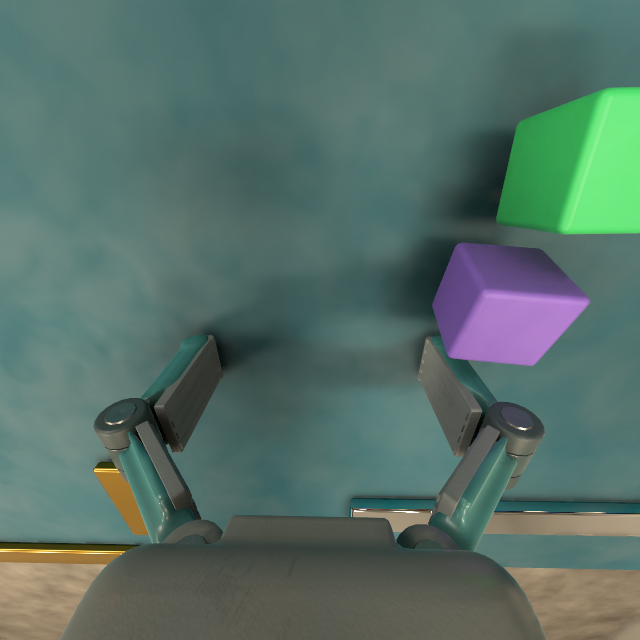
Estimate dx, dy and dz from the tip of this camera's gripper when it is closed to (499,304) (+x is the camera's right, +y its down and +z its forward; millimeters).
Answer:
(48, -21, -61)

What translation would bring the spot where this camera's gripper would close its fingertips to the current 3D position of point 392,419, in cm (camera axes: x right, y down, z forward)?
(4.1, 3.9, 2.3)

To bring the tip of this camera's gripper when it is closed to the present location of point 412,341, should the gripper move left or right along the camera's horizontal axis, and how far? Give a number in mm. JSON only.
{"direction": "right", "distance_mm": 44}

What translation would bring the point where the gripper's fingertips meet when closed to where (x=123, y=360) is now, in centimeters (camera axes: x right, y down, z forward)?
(-9.8, 0.3, 0.6)

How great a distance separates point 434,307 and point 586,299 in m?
0.042

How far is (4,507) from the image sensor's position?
0.691 ft

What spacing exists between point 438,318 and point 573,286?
0.037 meters

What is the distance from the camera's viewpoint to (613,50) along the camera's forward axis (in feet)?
0.271

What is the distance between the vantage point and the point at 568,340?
0.131 meters

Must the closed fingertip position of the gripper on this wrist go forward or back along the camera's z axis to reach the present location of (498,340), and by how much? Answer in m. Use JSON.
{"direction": "back", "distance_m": 0.052}

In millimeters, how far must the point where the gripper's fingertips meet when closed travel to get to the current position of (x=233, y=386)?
50

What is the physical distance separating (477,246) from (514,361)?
0.125 ft

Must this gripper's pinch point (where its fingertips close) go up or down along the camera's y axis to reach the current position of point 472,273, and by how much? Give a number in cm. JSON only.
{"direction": "up", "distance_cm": 3.0}

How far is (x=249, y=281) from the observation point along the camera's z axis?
0.120 meters

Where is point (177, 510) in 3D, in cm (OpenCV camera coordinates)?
(-3.5, 4.7, 7.0)

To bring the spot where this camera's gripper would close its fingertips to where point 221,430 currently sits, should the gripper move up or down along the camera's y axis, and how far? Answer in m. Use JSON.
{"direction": "down", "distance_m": 0.048}

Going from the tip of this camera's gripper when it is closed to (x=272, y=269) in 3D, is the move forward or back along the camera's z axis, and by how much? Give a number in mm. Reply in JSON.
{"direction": "back", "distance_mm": 18}

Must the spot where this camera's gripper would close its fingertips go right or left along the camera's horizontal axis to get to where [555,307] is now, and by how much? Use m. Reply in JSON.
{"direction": "right", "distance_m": 0.062}

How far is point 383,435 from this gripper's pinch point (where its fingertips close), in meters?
0.069

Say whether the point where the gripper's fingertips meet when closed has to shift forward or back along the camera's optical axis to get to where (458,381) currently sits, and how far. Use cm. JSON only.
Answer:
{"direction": "back", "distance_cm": 3.4}
